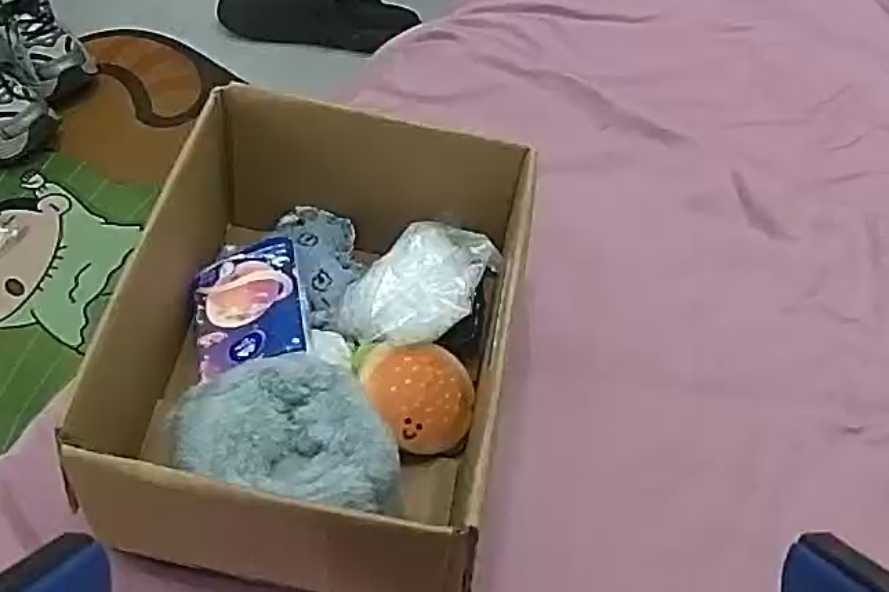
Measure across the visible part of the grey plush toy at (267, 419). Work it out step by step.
Real size ≈ 9.2 cm
Edges: (178, 402), (397, 446)
Size in the image = √((397 − 178)² + (446 − 402)²) = 223 px
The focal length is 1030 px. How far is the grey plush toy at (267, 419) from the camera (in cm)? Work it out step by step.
Distance from the camera = focal length × real size / size in the image = 1030 × 9.2 / 223 = 42.5 cm
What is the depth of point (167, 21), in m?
1.447
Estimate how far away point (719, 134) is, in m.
0.604
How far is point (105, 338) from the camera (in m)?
0.378
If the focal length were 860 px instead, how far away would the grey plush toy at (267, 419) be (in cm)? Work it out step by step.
Distance from the camera = focal length × real size / size in the image = 860 × 9.2 / 223 = 35.5 cm
